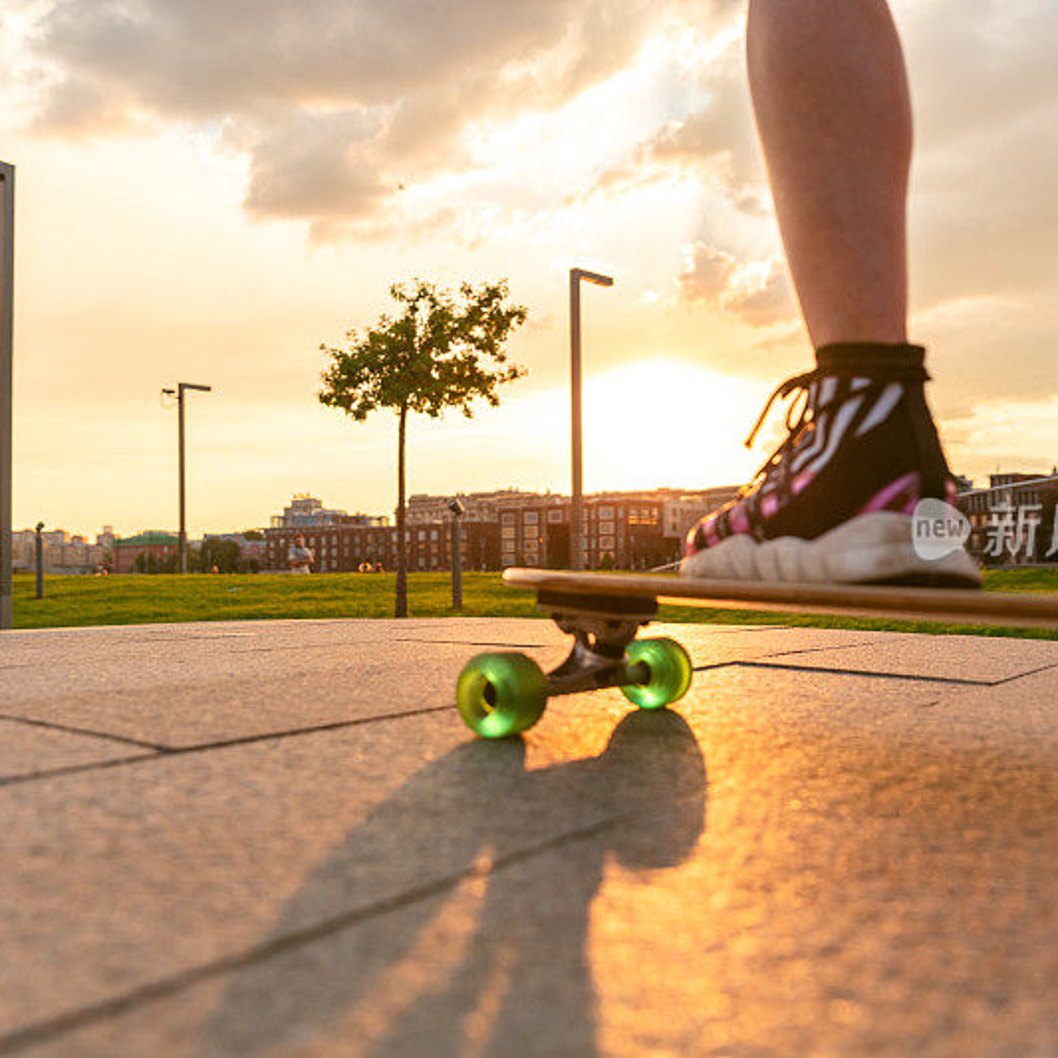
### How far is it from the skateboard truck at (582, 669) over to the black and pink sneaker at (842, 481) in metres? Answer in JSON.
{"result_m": 0.340}

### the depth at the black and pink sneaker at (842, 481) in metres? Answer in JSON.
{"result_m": 0.777}

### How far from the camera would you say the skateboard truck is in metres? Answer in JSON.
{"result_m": 1.022}

